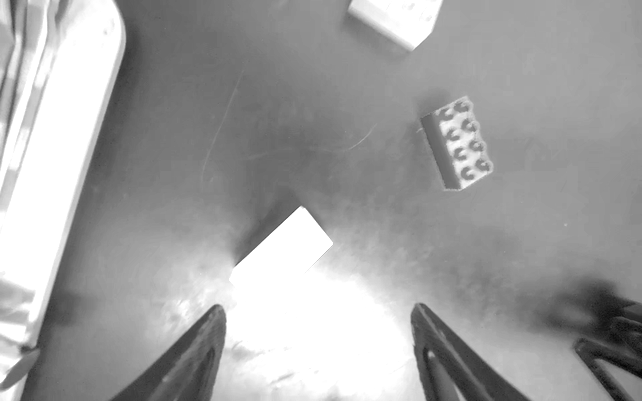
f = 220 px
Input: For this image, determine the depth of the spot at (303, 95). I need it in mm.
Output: Roughly 168 mm.
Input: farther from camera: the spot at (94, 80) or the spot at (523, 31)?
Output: The more distant is the spot at (523, 31).
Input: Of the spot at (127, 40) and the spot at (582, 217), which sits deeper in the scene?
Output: The spot at (582, 217) is the more distant one.
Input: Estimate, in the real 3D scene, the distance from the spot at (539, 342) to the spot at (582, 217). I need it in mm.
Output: They're about 127 mm apart.
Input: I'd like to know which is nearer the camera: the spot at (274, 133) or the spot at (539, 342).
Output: Pretty sure it's the spot at (274, 133).
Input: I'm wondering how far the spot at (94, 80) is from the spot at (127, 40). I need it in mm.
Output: Approximately 33 mm.
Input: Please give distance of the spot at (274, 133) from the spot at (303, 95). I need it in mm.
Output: Approximately 35 mm.
